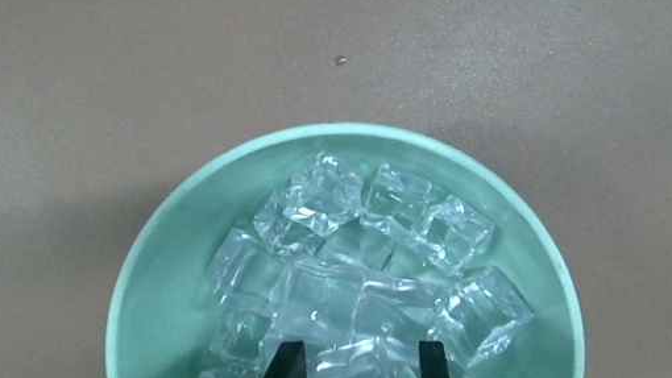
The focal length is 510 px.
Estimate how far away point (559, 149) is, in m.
0.189
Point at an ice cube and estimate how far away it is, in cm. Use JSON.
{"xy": [453, 231], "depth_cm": 17.0}
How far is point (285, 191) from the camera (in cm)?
16.9
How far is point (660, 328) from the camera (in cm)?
19.4
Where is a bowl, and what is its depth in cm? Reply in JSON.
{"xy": [161, 320], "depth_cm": 15.8}
